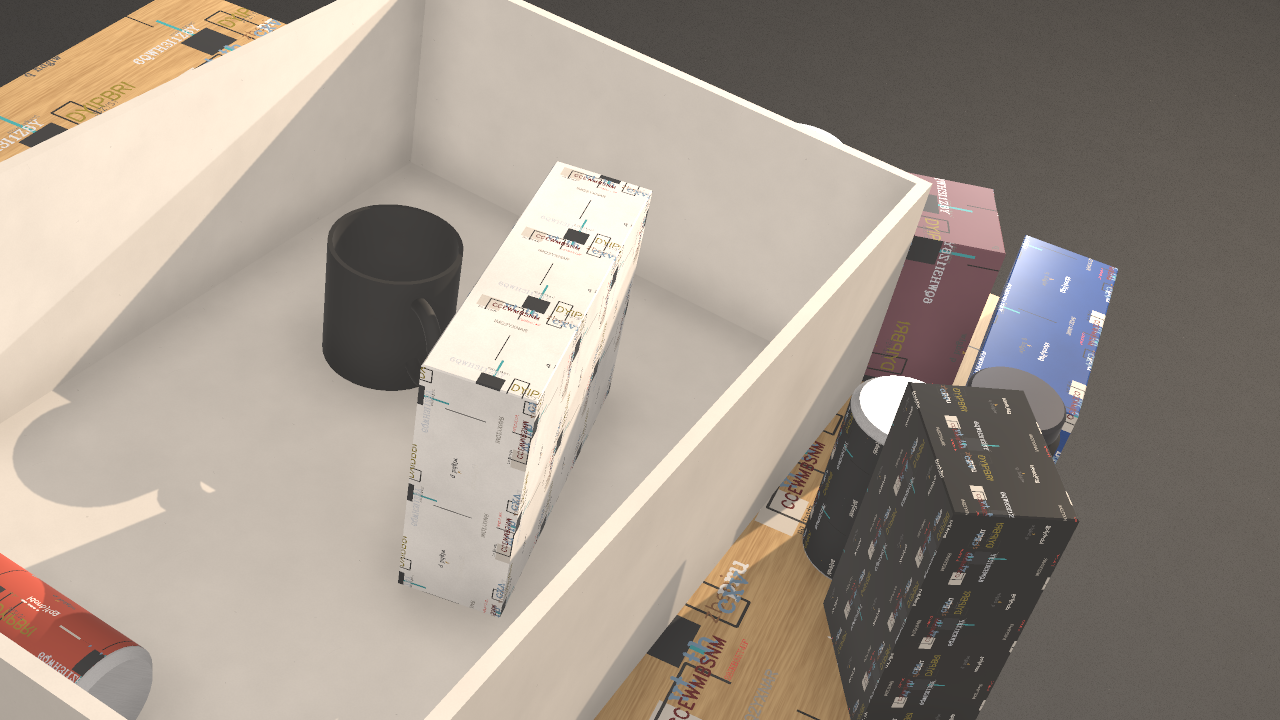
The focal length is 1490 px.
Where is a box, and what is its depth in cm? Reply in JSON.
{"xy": [941, 285], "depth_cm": 99.8}
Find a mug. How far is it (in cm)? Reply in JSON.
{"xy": [385, 314], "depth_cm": 91.8}
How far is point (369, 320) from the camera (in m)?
0.92
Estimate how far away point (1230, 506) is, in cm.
225.5
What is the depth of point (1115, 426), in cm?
235.6
